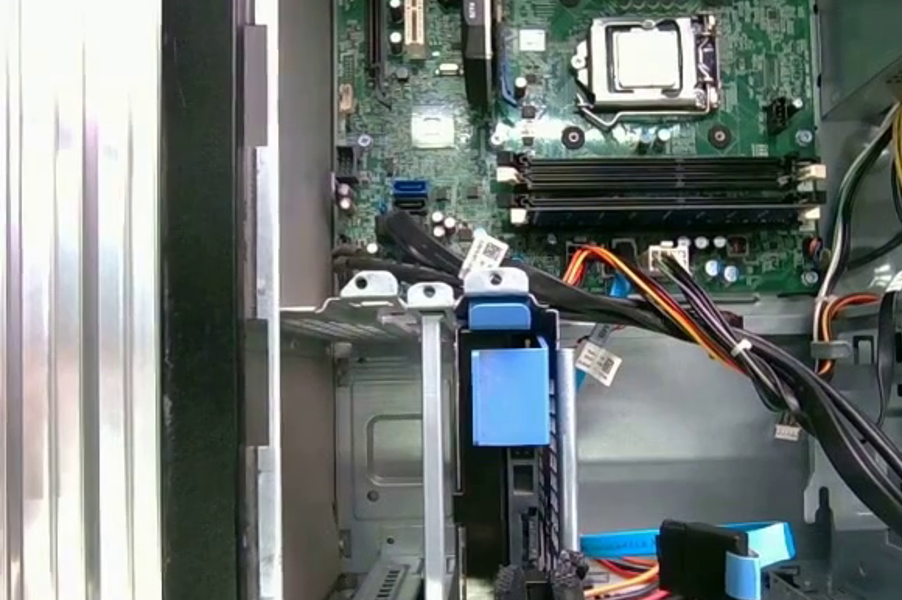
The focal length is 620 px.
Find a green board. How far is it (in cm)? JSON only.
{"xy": [416, 114], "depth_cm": 30.9}
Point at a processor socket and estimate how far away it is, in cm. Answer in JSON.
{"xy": [638, 67], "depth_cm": 30.8}
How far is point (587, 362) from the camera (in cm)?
27.2
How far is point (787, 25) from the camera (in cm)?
31.5
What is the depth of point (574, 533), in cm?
17.5
